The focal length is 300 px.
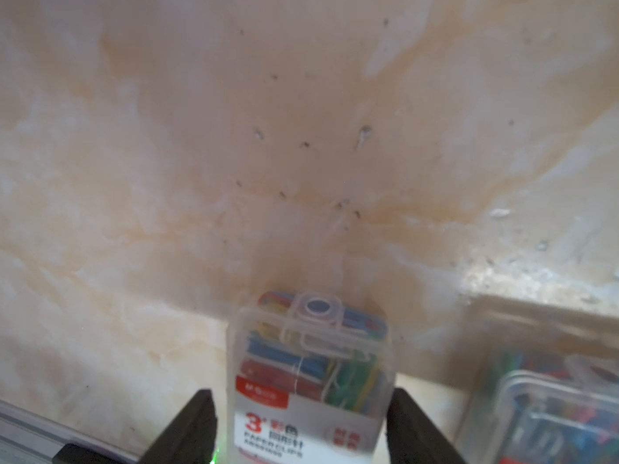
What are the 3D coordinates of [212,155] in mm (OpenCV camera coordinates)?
(-32, -24, 97)

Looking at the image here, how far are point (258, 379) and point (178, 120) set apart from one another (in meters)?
0.08

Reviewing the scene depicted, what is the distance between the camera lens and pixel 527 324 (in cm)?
9.2

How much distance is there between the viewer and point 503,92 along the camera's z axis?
74mm

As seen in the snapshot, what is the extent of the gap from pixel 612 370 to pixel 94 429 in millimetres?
250

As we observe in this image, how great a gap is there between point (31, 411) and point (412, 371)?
0.818ft

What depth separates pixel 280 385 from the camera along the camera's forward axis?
87 mm

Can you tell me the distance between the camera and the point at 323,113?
0.09 meters

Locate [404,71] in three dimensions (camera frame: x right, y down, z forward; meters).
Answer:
(0.024, -0.038, 0.077)

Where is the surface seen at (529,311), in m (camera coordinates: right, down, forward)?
(0.065, 0.022, 0.091)

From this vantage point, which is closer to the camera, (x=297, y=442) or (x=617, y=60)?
(x=617, y=60)

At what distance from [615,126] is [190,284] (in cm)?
13.5

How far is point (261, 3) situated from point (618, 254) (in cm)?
11.3

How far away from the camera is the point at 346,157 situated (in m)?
0.09

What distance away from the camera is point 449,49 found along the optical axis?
0.241 feet

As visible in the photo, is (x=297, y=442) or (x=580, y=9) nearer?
(x=580, y=9)

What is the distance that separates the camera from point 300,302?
10.1cm

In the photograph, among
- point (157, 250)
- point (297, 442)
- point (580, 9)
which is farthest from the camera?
point (157, 250)

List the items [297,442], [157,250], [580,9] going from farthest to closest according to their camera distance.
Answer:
[157,250]
[297,442]
[580,9]

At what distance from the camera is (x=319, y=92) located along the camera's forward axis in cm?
8.3

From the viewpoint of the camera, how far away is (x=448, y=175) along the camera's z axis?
0.272 feet

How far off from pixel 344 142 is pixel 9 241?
0.545ft

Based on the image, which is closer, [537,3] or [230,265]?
[537,3]
